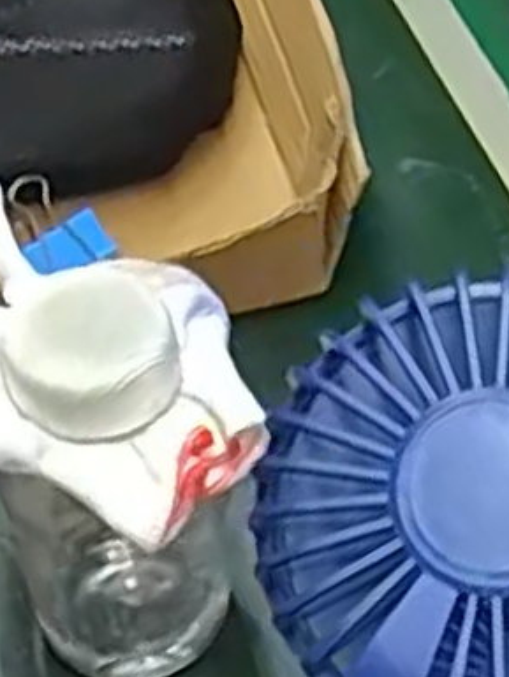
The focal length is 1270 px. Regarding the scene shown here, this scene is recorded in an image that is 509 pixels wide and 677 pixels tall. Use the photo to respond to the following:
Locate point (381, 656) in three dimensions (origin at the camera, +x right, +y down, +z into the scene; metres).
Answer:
(0.021, 0.052, 0.204)

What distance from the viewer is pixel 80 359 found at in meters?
0.314

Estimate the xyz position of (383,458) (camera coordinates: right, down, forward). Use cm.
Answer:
(2.2, 2.0, 21.3)

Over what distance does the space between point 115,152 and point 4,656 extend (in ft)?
0.704

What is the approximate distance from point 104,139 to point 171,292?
0.666 feet

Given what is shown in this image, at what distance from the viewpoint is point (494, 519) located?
20.7cm

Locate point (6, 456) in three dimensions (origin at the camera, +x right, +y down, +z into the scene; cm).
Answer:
(-6.1, 2.9, 32.0)

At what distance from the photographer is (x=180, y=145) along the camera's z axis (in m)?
0.550

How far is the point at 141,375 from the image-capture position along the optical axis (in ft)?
1.037

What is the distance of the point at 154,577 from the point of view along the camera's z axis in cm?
41.8

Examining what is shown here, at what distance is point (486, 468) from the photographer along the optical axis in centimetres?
20.9

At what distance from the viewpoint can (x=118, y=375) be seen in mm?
312

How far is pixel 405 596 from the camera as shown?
0.672 feet

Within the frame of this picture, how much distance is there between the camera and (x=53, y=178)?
52.9 centimetres

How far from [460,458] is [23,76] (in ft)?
1.211
